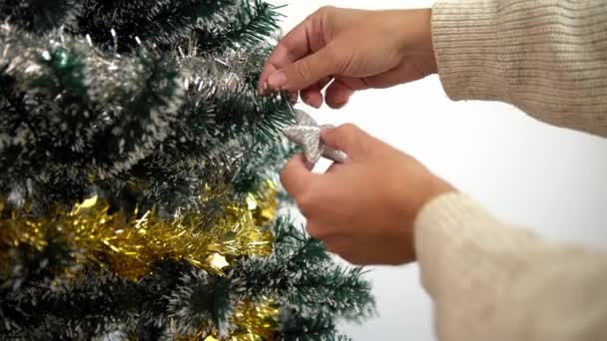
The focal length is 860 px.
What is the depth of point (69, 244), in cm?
61.8
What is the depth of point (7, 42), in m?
0.59
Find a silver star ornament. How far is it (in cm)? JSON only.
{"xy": [311, 139], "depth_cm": 69.1}
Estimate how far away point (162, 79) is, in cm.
59.2
